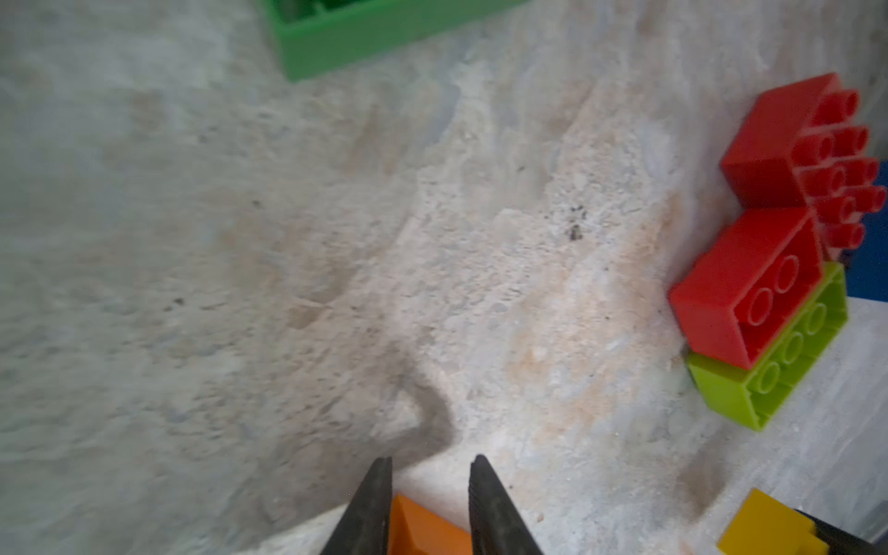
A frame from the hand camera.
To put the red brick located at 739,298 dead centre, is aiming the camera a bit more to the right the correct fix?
yes
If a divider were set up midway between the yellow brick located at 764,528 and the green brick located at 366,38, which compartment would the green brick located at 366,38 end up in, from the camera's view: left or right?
left
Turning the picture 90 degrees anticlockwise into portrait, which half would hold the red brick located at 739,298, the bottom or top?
top
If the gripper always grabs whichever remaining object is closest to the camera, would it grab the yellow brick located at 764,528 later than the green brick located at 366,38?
yes
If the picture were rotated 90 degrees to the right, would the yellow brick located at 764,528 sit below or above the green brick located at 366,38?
below
